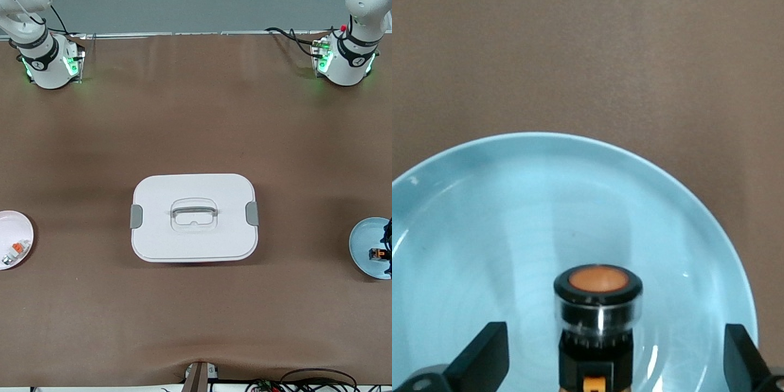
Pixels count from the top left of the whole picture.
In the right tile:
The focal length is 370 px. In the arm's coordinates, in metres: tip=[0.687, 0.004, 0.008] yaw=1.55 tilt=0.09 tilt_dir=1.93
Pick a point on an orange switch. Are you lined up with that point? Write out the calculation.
Orange switch: pixel (598, 326)
Going straight down, the gripper lands at: (616, 343)
Gap right in the image ≈ -0.006 m
Gap up in the image ≈ 0.021 m
Image right, in the arm's axes = (cos(yaw), sin(yaw)) = (cos(1.55), sin(1.55)) = (0.021, 1.000)
Image up, in the arm's axes = (-sin(yaw), cos(yaw)) = (-1.000, 0.021)
Move = gap right × image right + gap up × image up = -0.006 × (0.021, 1.000) + 0.021 × (-1.000, 0.021) = (-0.021, -0.006) m
New position = tip + move = (0.687, 0.004) + (-0.021, -0.006) = (0.666, -0.002) m
Distance to move = √((-0.021)² + (-0.006)²) = 0.022 m
Lined up (within 0.02 m)? 0.022 ≥ 0.02, so no
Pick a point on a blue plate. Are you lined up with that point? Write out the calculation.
Blue plate: pixel (475, 220)
Going straight down, the gripper lands at: (616, 343)
Gap right in the image ≈ -0.061 m
Gap up in the image ≈ 0.057 m
Image right, in the arm's axes = (cos(yaw), sin(yaw)) = (cos(1.55), sin(1.55)) = (0.021, 1.000)
Image up, in the arm's axes = (-sin(yaw), cos(yaw)) = (-1.000, 0.021)
Move = gap right × image right + gap up × image up = -0.061 × (0.021, 1.000) + 0.057 × (-1.000, 0.021) = (-0.058, -0.060) m
New position = tip + move = (0.687, 0.004) + (-0.058, -0.060) = (0.629, -0.056) m
Distance to move = √((-0.058)² + (-0.060)²) = 0.083 m
Lined up (within 0.02 m)? 0.083 ≥ 0.02, so no
